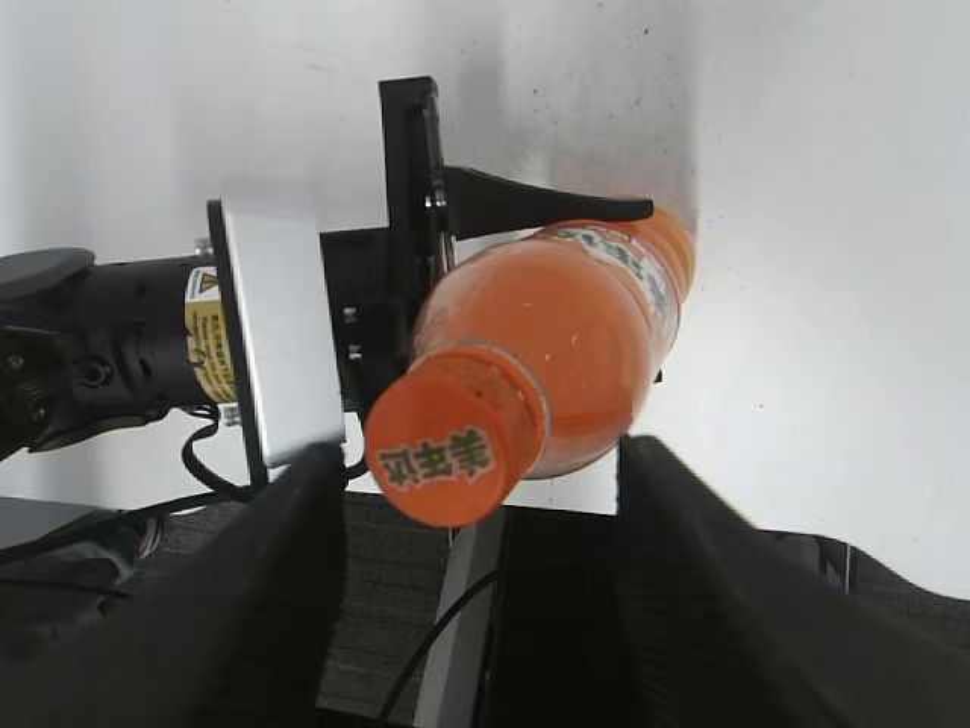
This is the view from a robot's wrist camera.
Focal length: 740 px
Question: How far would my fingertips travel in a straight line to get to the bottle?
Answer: Distance from the fingertips to the bottle: 4.7 cm.

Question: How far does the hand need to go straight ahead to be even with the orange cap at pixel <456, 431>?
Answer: Along the gripper's pointing direction, the orange cap at pixel <456, 431> lies ahead of the fingertips by 1.7 cm.

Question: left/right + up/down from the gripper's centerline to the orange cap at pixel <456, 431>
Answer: To aim the arm at the orange cap at pixel <456, 431>, jog it 0.4 cm to the left and 0.1 cm up.

